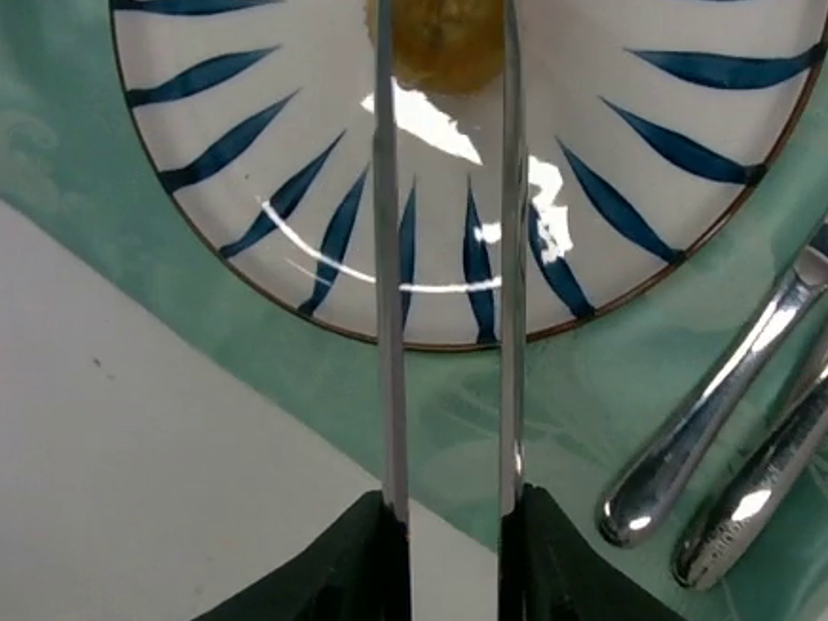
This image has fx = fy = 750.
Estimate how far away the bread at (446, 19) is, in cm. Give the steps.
True size ~ 2.7 cm
Edge pixels: (394, 19), (502, 19)
Apparent size = 502 - 394 = 108 px
Depth = focal length * true size / apparent size = 750 * 2.7 / 108 = 18.8 cm
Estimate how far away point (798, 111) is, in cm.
17.8
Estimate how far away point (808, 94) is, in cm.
17.7
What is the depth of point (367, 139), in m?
0.216
